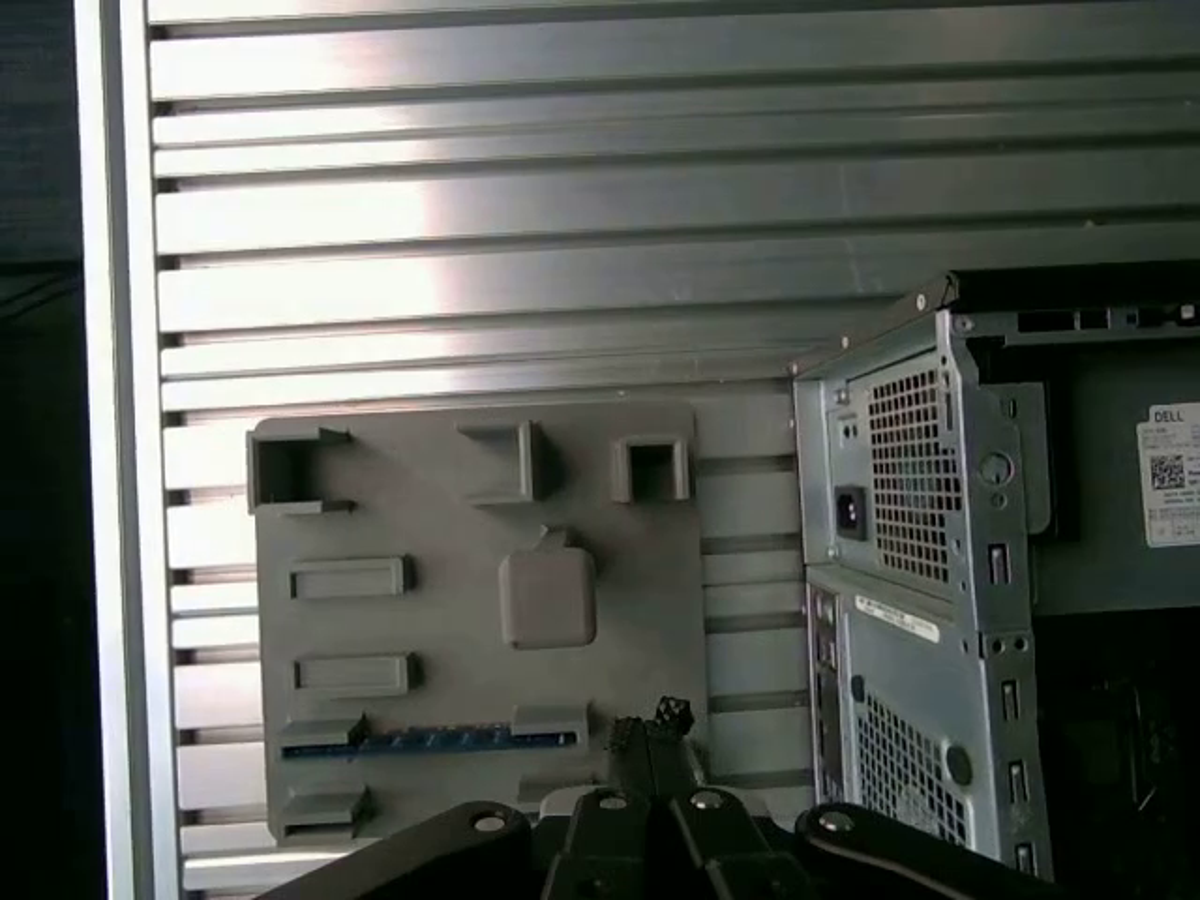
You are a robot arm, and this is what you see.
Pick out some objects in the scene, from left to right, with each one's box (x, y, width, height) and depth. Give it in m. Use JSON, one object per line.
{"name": "blue RAM module", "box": [281, 724, 295, 35], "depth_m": 0.346}
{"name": "gray rounded square part", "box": [499, 548, 97, 103], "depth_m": 0.228}
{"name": "metal computer case", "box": [795, 264, 405, 614], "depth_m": 0.260}

